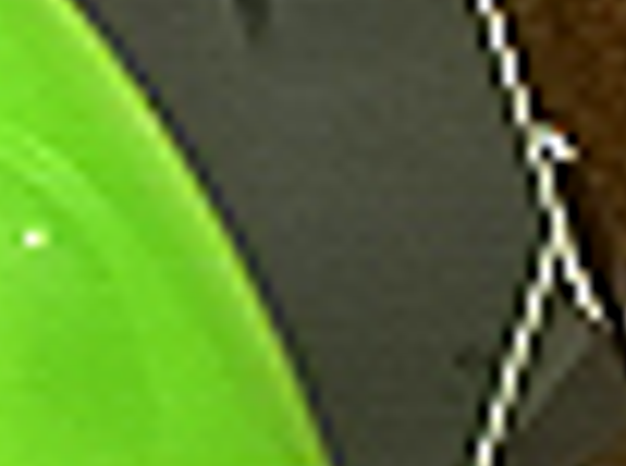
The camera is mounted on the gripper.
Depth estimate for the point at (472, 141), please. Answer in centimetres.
about 45.7 cm
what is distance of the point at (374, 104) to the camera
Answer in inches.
about 18.4 in
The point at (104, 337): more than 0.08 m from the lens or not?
yes
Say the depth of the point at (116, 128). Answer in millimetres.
about 117 mm
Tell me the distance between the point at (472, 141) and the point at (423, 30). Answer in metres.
about 0.050 m
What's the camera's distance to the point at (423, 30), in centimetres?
about 46.7 cm
